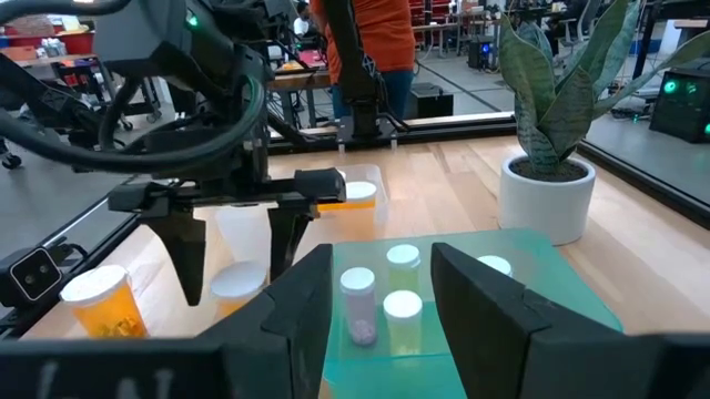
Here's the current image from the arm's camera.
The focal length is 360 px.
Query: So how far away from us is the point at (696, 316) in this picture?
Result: 28.9 cm
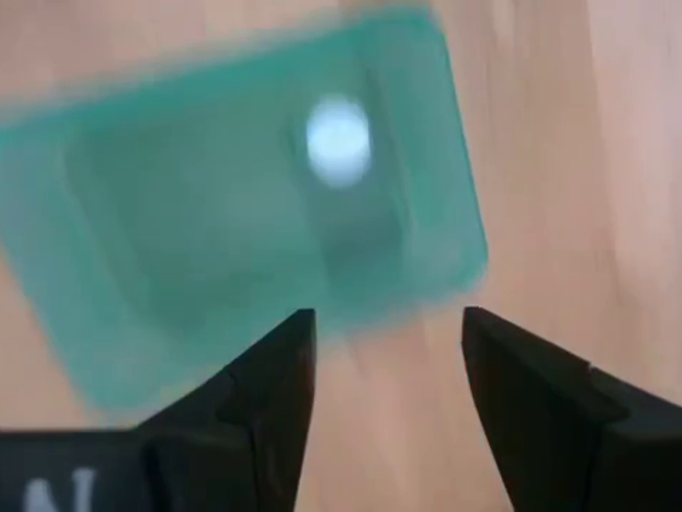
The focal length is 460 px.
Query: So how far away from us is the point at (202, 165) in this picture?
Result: 23.0 cm
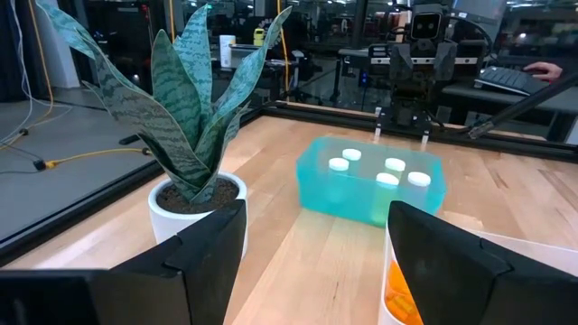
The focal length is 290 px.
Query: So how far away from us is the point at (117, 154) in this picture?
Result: 258.1 cm
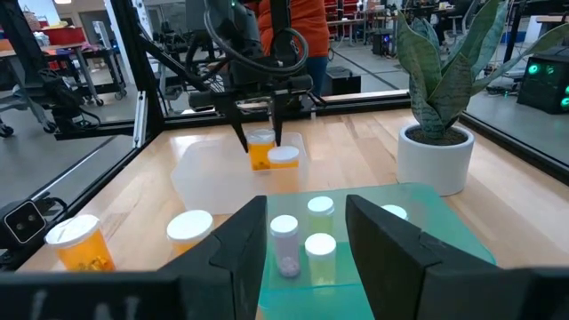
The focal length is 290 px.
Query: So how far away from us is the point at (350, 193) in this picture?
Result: 29.9 cm
